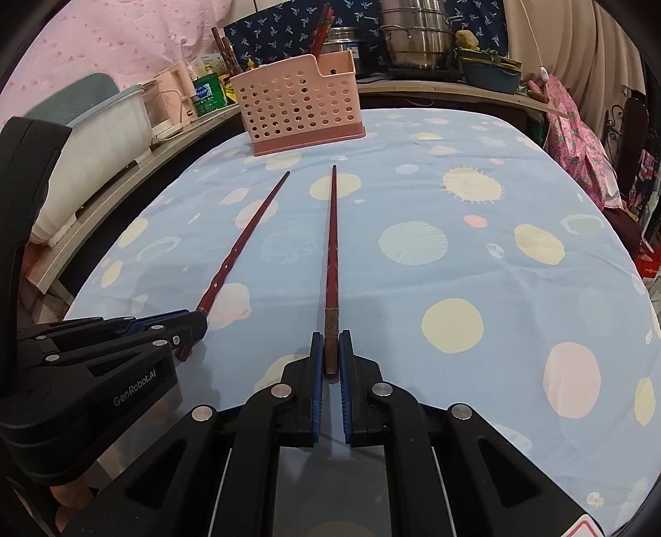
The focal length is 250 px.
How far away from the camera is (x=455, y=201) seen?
0.197 m

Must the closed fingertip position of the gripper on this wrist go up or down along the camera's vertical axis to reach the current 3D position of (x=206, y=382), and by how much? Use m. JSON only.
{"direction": "down", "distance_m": 0.026}

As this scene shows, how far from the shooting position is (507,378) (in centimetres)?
9.8

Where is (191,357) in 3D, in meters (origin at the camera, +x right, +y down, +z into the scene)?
(-0.091, 0.052, 0.142)

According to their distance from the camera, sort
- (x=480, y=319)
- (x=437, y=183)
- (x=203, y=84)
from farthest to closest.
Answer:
(x=203, y=84) > (x=437, y=183) > (x=480, y=319)

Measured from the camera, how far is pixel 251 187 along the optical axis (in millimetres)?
287

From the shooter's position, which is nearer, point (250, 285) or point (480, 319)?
point (480, 319)

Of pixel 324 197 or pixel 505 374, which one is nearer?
pixel 505 374

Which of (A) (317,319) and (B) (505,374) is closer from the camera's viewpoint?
(B) (505,374)

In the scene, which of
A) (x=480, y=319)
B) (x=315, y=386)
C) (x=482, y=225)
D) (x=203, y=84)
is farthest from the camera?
(x=203, y=84)

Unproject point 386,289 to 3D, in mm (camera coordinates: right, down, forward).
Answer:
(33, 7, 152)

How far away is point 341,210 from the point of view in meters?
0.214

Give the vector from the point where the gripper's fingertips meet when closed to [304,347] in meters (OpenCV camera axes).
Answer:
(-0.016, 0.001, 0.007)

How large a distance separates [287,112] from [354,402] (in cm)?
38.8

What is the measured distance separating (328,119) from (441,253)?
284mm

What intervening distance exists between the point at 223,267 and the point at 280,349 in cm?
9.4

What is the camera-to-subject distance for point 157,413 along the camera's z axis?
11.7 cm

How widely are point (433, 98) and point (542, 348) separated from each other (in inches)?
32.00

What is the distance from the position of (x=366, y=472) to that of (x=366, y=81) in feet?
3.308

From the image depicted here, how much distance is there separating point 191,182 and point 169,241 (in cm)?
17.6

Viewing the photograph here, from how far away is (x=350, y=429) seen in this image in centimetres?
6.0

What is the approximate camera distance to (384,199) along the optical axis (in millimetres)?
214

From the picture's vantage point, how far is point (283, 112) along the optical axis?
323 millimetres

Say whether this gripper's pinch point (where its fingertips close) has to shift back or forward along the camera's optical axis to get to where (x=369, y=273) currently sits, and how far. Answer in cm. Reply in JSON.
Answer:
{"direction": "forward", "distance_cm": 3.4}

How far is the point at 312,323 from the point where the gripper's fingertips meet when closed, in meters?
0.023

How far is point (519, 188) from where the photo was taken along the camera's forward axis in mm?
197

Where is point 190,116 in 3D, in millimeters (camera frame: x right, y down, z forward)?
(-498, -568, 666)
